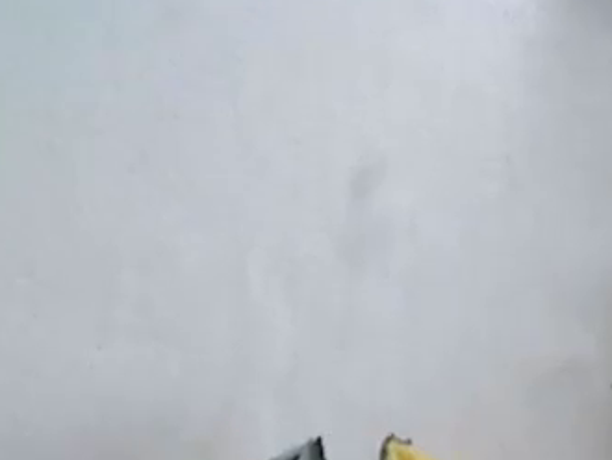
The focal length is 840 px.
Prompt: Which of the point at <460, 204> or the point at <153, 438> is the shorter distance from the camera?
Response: the point at <153, 438>

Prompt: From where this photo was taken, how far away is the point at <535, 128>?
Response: 0.286 m

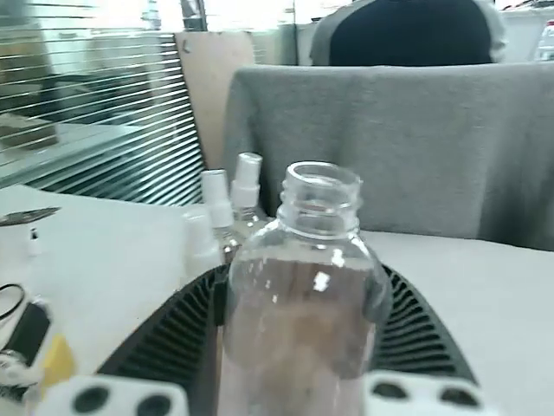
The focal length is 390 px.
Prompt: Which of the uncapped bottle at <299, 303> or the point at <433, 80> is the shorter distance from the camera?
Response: the uncapped bottle at <299, 303>

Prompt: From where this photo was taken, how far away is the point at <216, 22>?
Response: 1.491 m

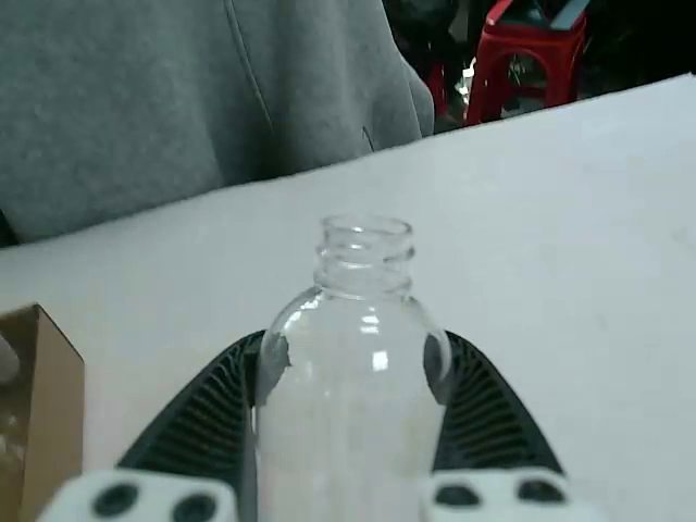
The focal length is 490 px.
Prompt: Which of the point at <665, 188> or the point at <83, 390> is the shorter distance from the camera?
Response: the point at <83, 390>

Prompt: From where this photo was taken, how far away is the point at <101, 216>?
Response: 0.393 m

